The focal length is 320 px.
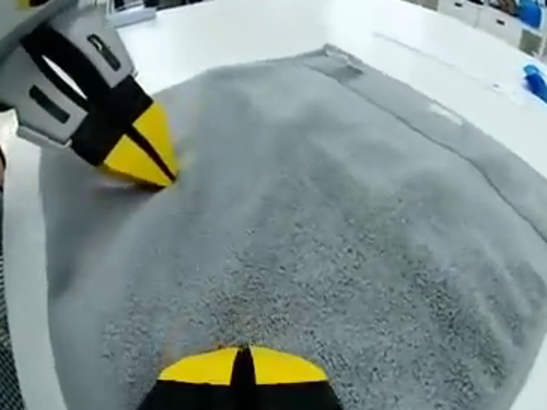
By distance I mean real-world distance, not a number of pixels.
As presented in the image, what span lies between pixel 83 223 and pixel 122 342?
8.5 centimetres

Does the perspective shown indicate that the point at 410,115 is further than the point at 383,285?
Yes

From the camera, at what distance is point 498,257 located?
0.16 meters

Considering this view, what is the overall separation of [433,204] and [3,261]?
0.909 ft

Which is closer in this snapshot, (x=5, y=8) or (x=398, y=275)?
(x=5, y=8)

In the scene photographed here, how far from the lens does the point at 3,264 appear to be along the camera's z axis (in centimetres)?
14.2

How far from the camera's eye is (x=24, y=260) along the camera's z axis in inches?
5.75

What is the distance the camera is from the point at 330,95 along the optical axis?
0.934 ft

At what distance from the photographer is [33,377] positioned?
100mm

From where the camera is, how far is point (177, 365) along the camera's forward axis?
9.1 centimetres

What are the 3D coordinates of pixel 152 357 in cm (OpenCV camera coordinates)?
(-5.0, 6.6, 11.7)

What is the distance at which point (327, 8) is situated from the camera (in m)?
0.64

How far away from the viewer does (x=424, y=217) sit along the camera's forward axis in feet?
0.59

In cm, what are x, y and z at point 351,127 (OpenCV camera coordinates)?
(6.4, -6.1, 24.5)

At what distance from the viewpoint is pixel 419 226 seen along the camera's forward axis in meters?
0.17

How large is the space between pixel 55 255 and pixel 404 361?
0.626ft

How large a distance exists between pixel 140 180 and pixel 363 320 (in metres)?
0.14

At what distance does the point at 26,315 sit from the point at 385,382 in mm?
177

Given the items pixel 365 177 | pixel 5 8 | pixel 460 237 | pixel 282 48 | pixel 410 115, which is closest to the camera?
pixel 5 8

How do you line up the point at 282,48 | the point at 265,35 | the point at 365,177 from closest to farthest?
the point at 365,177 < the point at 282,48 < the point at 265,35

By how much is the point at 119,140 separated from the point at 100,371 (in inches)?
4.72

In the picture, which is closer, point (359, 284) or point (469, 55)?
point (359, 284)

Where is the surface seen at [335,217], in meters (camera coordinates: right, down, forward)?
(0.035, 0.007, 0.177)
